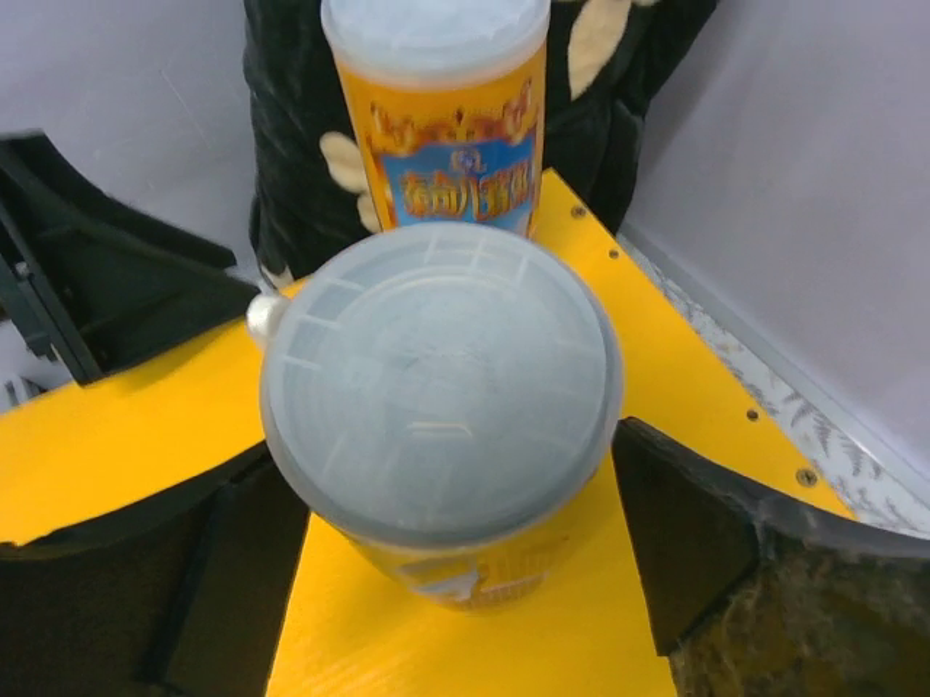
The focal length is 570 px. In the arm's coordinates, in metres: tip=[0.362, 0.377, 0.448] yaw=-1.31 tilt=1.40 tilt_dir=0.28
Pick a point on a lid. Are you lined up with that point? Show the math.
Lid: pixel (441, 373)
Going straight down, the gripper lands at: (467, 426)
Gap right in the picture ≈ -0.001 m
Gap up in the picture ≈ -0.010 m, after correcting for the viewing angle (in raw pixels, the point is above the landing spot)
Picture right, in the arm's axes = (cos(yaw), sin(yaw)) = (cos(-1.31), sin(-1.31)) = (0.258, -0.966)
Picture up, in the arm's axes = (-sin(yaw), cos(yaw)) = (0.966, 0.258)
Move = gap right × picture right + gap up × picture up = -0.001 × (0.258, -0.966) + (-0.010) × (0.966, 0.258) = (-0.010, -0.002) m
Goal = tip + move = (0.362, 0.377) + (-0.010, -0.002) = (0.352, 0.375) m
Length of the move = √((-0.010)² + (-0.002)²) = 0.010 m
Lined up (within 0.02 m)? 0.010 < 0.02, so yes
